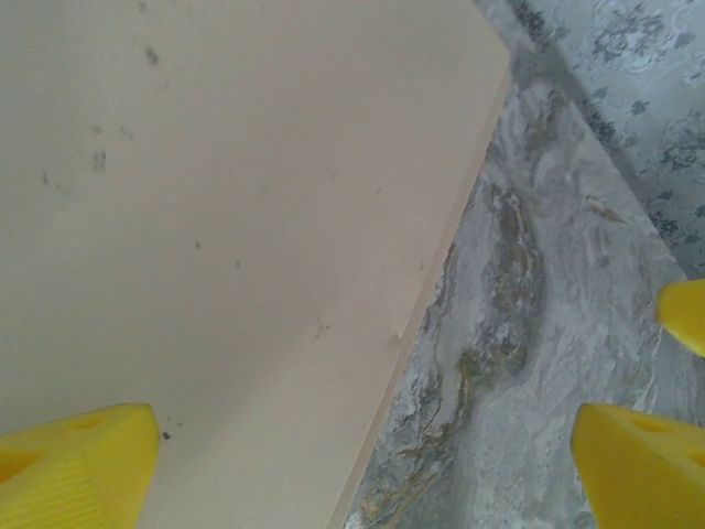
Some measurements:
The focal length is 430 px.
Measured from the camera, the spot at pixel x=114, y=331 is 12 cm away.
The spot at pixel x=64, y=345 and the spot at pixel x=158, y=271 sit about 3 cm from each other.
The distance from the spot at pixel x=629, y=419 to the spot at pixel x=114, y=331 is 13 cm.
